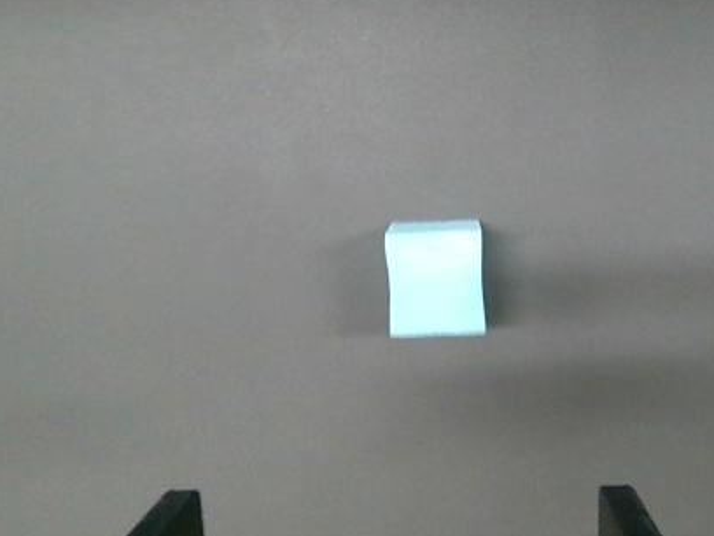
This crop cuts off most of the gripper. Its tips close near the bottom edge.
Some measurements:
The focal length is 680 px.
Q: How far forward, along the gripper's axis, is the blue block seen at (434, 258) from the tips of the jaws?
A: 23.8 centimetres more.
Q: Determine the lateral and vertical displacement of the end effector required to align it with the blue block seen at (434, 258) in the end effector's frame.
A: It's 0.3 centimetres right and 5.2 centimetres up in the gripper's frame.
